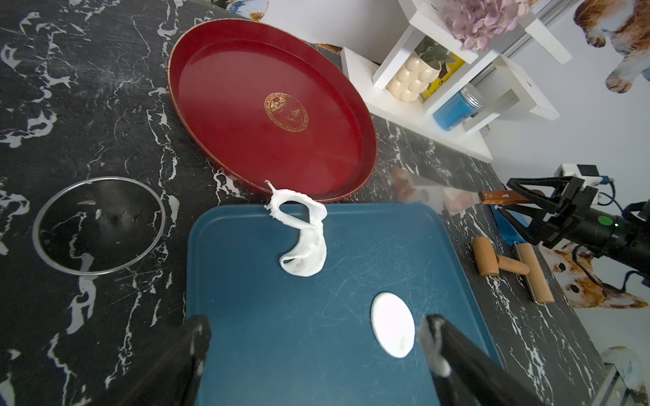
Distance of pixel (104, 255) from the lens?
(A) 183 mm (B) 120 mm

A

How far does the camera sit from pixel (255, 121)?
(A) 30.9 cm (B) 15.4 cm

A

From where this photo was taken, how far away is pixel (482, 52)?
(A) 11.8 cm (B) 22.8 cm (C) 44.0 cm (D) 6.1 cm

C

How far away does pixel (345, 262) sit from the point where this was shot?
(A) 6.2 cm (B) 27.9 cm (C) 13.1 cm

B

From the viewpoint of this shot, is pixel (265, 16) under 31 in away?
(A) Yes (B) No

A

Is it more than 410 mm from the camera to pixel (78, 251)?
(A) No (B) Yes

A

